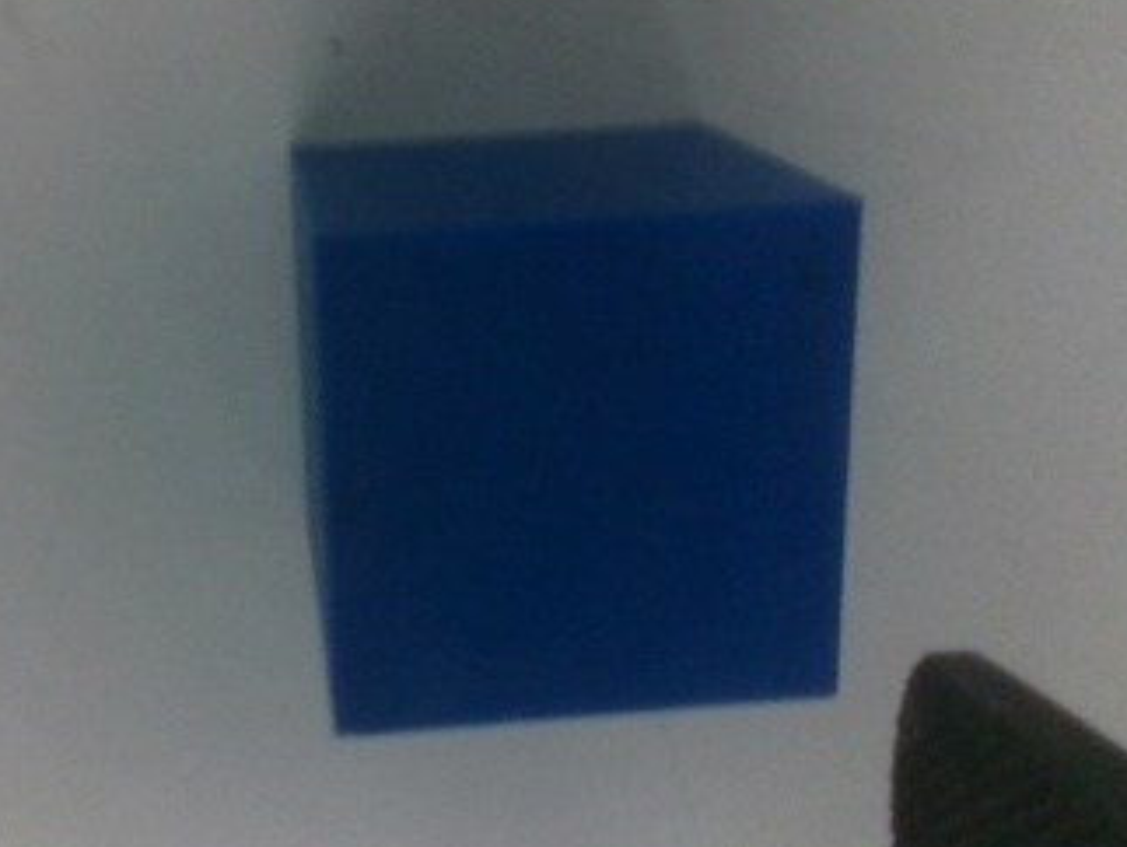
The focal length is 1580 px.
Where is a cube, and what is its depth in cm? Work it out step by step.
Location: (579, 288)
Endpoints: (309, 441), (847, 411)
Span in pixels = √((847 - 309)² + (441 - 411)²) = 539 px
Physical span ≈ 5.2 cm
Depth = focal length · physical span / span in pixels = 1580 · 5.2 / 539 = 15.2 cm
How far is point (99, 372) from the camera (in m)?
0.192
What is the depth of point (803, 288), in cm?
14.8
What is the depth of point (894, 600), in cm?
21.0
